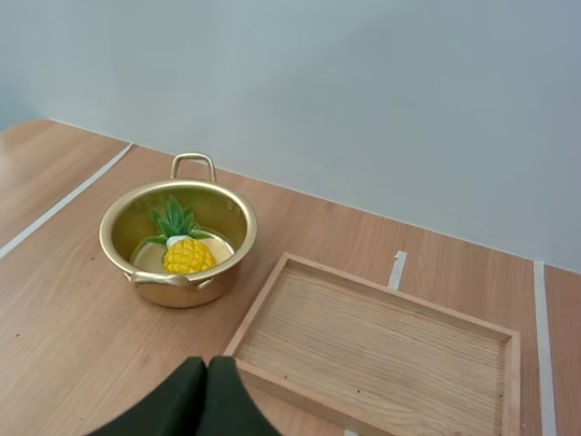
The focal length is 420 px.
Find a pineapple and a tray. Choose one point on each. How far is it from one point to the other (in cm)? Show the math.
Pineapple: pixel (186, 253), depth ≈ 43.2 cm
Tray: pixel (383, 365), depth ≈ 40.5 cm
Gap in the image plane ≈ 22.4 cm
Depth gap = 43.2 - 40.5 = 2.7 cm
Distance = sqrt(gap in the image plane^2 + depth gap^2) = sqrt(22.4^2 + 2.7^2) = 22.6 cm
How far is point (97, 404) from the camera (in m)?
0.38
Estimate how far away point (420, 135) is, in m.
0.48
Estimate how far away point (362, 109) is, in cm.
48.8
